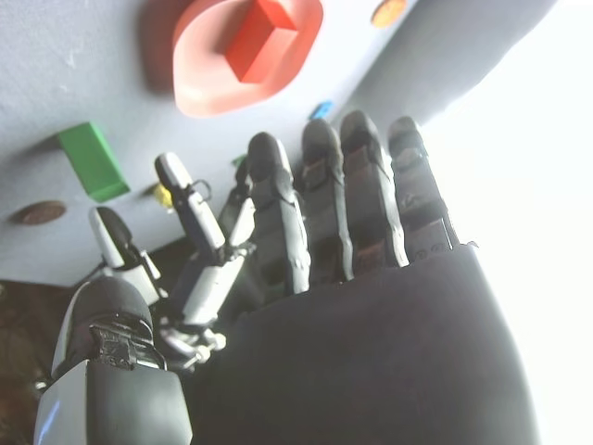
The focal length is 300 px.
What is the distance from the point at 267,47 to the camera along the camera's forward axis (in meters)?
0.241

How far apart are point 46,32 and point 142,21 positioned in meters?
0.055

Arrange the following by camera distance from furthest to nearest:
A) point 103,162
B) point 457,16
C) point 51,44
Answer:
point 457,16, point 103,162, point 51,44

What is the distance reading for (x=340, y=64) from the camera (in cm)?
40.2

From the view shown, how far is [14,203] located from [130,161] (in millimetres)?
117

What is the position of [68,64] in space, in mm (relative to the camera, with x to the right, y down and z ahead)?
(-165, -114, 197)

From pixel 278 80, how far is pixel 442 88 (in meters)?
0.234

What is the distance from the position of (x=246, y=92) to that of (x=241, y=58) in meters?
0.068

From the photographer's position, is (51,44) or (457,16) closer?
(51,44)

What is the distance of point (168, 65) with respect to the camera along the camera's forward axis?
0.247 m

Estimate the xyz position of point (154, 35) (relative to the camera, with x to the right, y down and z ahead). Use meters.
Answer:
(-0.115, -0.142, 0.213)

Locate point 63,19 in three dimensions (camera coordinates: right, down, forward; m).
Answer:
(-0.146, -0.125, 0.169)

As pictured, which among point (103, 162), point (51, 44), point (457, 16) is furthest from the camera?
point (457, 16)

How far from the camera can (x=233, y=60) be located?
0.851ft

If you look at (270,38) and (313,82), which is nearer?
(270,38)

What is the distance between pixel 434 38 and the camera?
14.97 inches

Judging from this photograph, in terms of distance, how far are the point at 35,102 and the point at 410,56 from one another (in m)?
0.415

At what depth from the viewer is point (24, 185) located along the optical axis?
0.936 feet

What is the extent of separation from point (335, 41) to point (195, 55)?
0.171 m

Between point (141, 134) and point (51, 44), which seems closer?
point (51, 44)

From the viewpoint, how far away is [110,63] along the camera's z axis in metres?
0.215

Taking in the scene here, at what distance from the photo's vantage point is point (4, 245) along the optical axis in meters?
0.363

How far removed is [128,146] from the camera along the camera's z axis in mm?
320
